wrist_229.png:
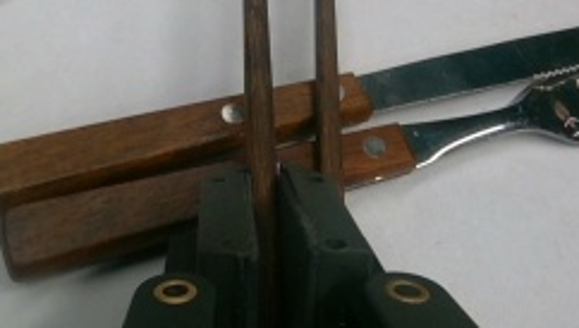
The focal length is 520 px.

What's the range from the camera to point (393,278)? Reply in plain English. 7.4 centimeters or so.
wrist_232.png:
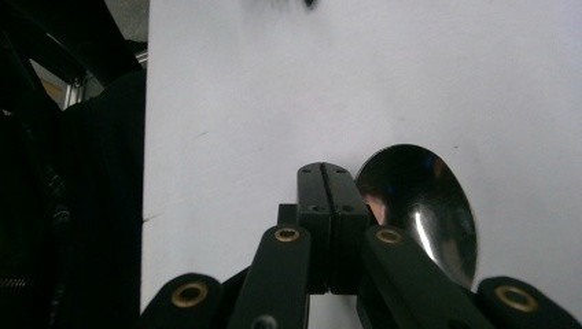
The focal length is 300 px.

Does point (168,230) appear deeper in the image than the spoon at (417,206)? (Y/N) Y
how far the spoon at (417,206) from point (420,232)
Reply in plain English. About 0.7 centimeters.
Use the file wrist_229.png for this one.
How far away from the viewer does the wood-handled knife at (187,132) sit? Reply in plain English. 12.2 centimeters, roughly.
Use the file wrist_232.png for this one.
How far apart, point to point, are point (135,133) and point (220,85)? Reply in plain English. They're about 12.3 centimeters apart.
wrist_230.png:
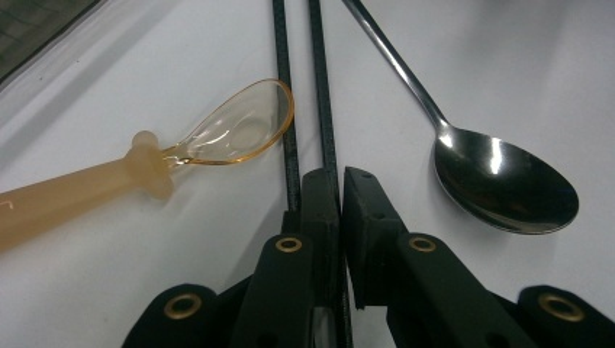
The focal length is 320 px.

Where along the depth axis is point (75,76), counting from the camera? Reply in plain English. It's 13.2 centimeters away.
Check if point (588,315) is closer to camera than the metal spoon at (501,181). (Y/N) Y
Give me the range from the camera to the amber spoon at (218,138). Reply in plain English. I'd estimate 11.9 centimeters.
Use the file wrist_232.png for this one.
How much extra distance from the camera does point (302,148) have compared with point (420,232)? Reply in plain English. It's 4.2 centimeters farther away.
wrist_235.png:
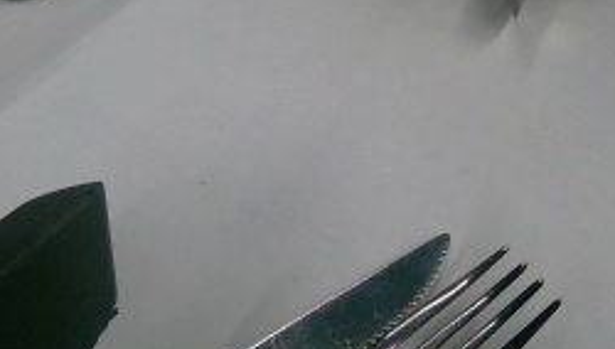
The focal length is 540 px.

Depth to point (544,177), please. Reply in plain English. Point (544,177) sits about 16.4 centimeters away.
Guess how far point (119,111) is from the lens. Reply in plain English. It's about 16.9 centimeters away.
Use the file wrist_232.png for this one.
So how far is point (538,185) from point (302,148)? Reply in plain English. They're about 8.3 centimeters apart.
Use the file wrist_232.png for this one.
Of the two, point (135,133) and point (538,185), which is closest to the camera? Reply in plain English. Point (538,185), it seems.
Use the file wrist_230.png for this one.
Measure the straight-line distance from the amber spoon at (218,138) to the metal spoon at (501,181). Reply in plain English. The distance is about 10.1 centimeters.
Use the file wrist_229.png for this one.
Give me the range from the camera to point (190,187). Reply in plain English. Somewhere near 11.4 centimeters.
